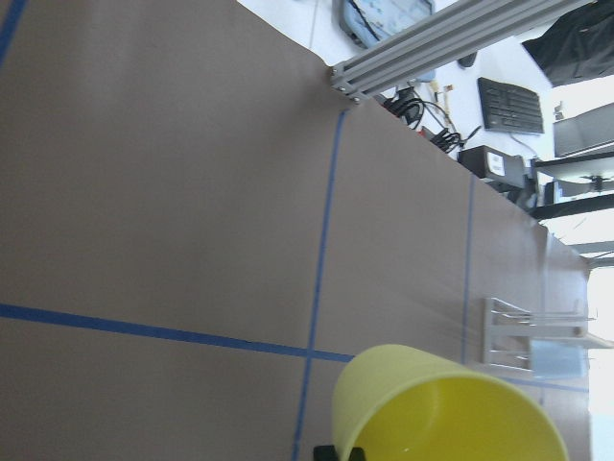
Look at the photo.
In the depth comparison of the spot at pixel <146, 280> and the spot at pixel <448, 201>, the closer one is the spot at pixel <146, 280>.
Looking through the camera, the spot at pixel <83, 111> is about 0.408 metres away.
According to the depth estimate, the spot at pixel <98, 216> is 0.411 metres from the camera.
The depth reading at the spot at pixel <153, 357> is 0.443 metres.
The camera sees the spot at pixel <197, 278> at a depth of 0.489 metres.
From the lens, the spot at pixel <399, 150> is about 0.857 metres away.
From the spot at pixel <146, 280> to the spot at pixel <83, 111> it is 0.168 metres.
